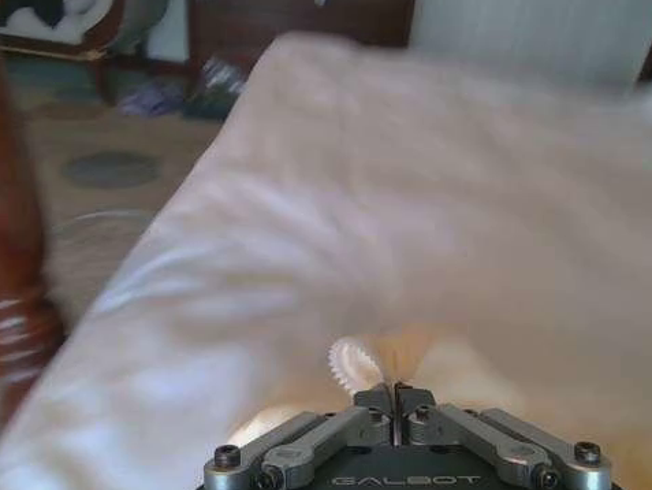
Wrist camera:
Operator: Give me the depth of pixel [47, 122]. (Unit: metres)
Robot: Somewhere near 2.41m.
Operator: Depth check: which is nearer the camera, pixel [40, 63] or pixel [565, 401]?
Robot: That's pixel [565, 401].
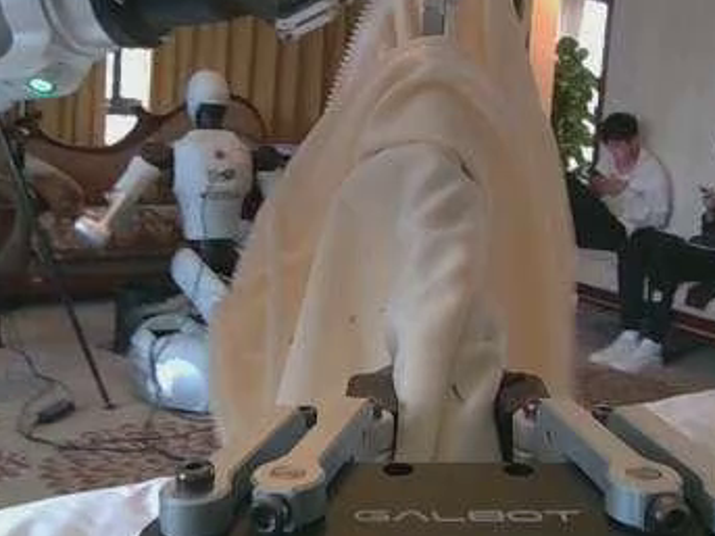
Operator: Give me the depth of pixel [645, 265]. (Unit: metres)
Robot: Somewhere near 3.59m.
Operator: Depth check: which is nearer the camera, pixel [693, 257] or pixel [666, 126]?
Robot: That's pixel [693, 257].
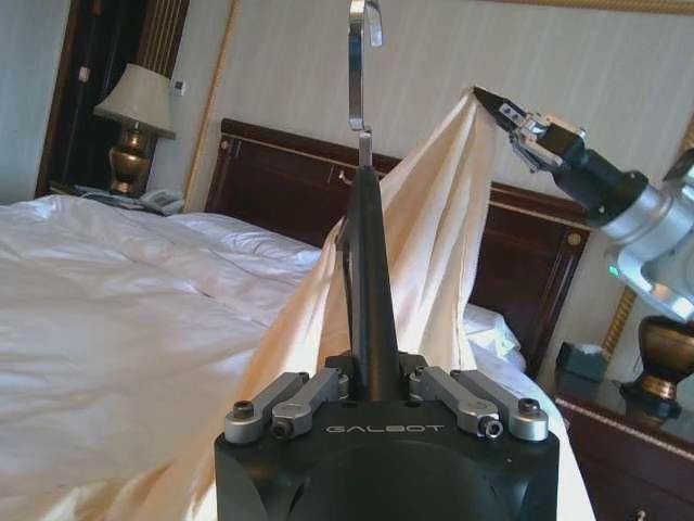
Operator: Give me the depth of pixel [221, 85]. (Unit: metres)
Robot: Somewhere near 2.50m.
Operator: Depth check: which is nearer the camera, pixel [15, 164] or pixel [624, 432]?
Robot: That's pixel [624, 432].
